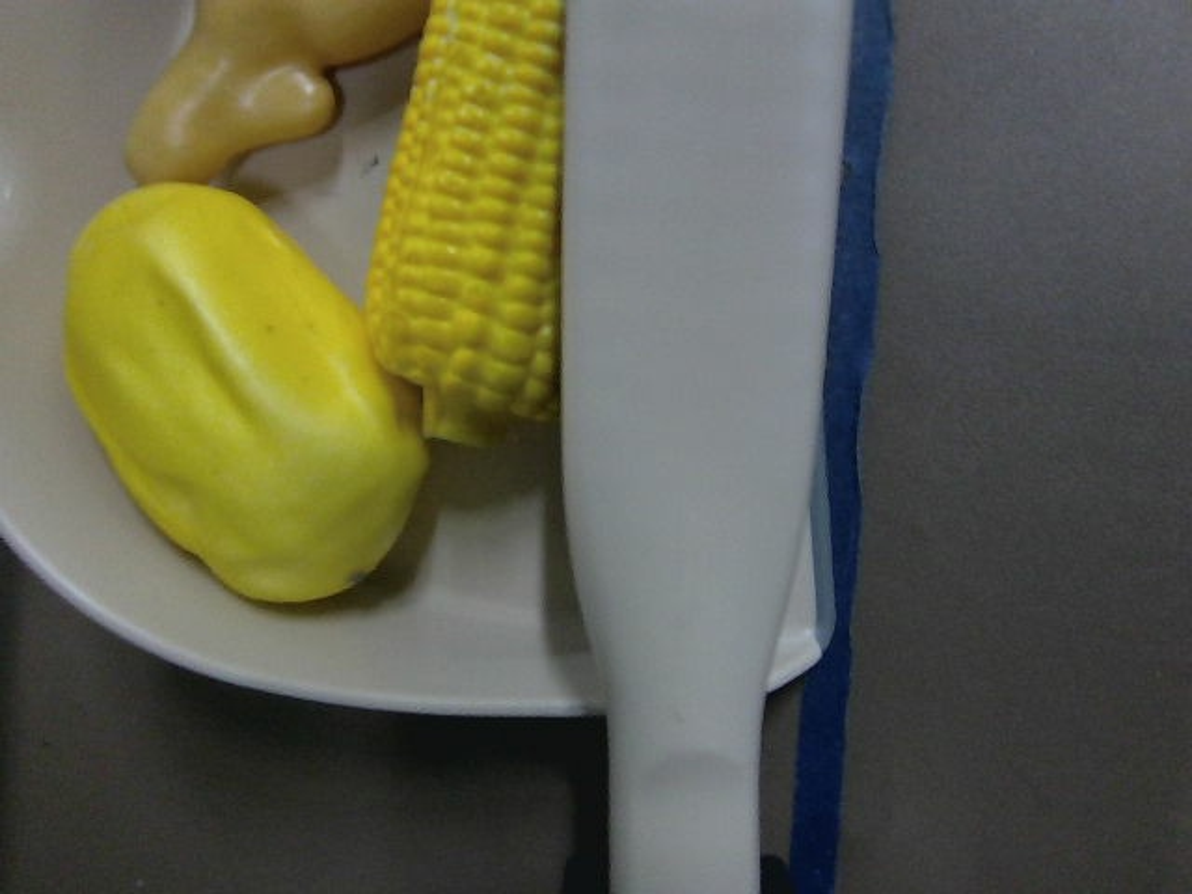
How wide is the yellow vegetable at (243, 408), for grasping purposes? [cm]
5.8 centimeters.
Figure out the length of the yellow vegetable at (243, 408). [cm]
8.5 centimeters.
